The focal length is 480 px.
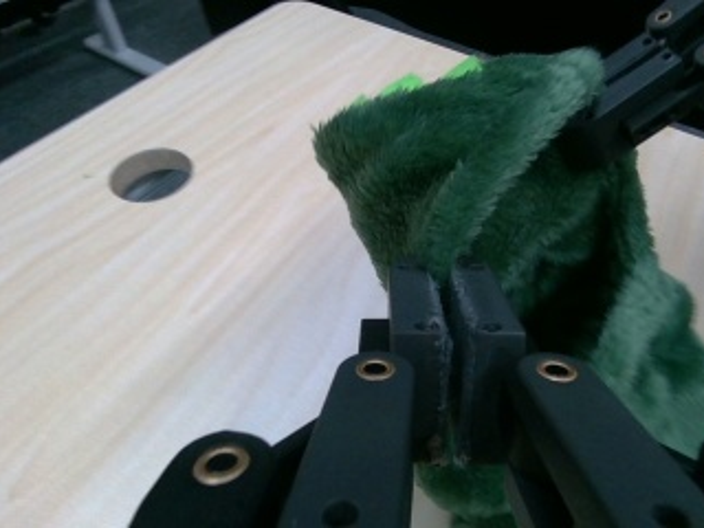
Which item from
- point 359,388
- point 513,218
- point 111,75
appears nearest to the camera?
point 359,388

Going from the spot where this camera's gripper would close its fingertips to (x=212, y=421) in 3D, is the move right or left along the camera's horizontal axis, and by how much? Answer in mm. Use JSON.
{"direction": "left", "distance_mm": 81}

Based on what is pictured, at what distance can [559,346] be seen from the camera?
0.545 feet

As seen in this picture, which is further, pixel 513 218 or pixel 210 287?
pixel 210 287

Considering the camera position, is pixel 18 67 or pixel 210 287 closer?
pixel 210 287

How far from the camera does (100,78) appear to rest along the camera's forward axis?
154.2cm

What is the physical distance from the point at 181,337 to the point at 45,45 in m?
1.85

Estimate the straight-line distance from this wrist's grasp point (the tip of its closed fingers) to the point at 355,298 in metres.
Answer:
0.14

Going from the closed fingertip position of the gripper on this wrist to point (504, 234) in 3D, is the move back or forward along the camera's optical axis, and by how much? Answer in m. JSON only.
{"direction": "forward", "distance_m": 0.037}

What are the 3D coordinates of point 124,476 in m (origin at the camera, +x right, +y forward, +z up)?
(-0.093, 0.203, -0.087)

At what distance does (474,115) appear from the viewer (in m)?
0.12

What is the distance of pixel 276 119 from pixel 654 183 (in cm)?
26.5

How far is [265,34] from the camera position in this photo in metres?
0.42

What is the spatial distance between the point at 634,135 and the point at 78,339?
0.836 ft

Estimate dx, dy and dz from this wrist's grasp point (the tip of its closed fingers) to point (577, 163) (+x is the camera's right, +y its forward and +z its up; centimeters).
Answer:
(5.7, 4.3, 4.1)

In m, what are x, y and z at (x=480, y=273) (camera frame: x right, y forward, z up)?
(0.026, 0.094, -0.002)

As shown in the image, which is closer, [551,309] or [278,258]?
[551,309]

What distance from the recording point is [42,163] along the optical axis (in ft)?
1.05

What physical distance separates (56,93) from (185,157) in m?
1.47

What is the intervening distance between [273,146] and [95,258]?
129 millimetres

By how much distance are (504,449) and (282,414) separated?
15.6cm

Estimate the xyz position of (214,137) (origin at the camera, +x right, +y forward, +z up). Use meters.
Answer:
(-0.093, 0.336, 0.087)

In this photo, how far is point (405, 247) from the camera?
0.14m

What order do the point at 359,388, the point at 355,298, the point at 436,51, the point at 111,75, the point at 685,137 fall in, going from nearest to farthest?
the point at 359,388 < the point at 355,298 < the point at 685,137 < the point at 436,51 < the point at 111,75

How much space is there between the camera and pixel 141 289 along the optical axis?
0.26m

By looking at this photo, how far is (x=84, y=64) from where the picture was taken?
158.7 centimetres

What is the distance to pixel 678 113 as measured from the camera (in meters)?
0.14
